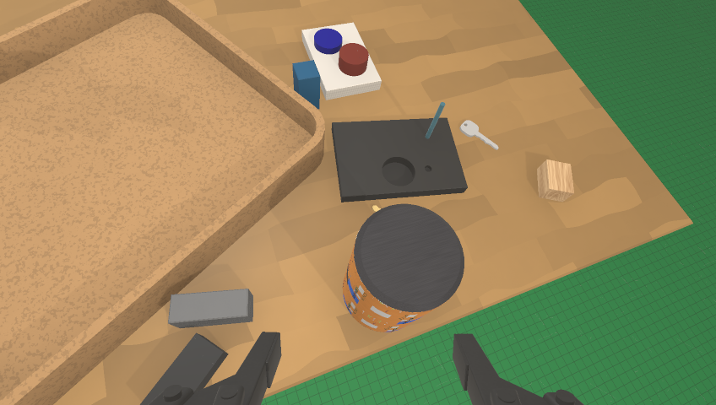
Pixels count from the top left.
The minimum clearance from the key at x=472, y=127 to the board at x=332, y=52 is 0.105 meters.
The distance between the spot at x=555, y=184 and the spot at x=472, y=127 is 0.109 meters.
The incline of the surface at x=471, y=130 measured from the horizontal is 1 degree.
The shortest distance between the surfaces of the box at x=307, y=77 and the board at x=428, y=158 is 0.030 meters.
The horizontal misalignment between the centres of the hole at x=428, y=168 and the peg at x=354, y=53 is 0.156 meters.
